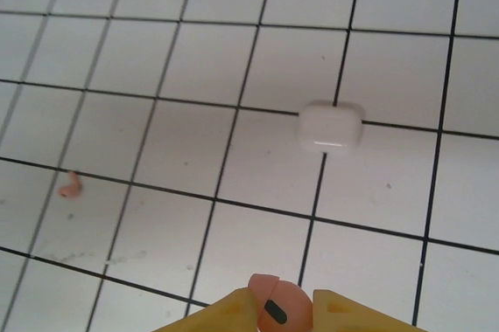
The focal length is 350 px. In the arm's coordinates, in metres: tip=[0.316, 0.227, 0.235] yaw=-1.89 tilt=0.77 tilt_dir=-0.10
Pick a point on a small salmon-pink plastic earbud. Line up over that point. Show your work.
Small salmon-pink plastic earbud: at (284, 308)
Where the gripper would land: (285, 310)
Error right in the picture ≈ 0.002 m
Error up in the picture ≈ 0.002 m
Picture right, in the arm's axes = (cos(yaw), sin(yaw)) = (cos(-1.89), sin(-1.89)) = (-0.314, -0.949)
Picture up, in the arm's axes = (-sin(yaw), cos(yaw)) = (0.949, -0.314)
Move = error right * picture right + error up * picture up = 0.002 * (-0.314, -0.949) + 0.002 * (0.949, -0.314) = (0.001, -0.003) m
New position = tip + move = (0.316, 0.227) + (0.001, -0.003) = (0.317, 0.224) m
Length of the move = sqrt(0.001^2 + (-0.003)^2) = 0.003 m
Lined up already (within 0.02 m)? 0.003 < 0.02, so yes
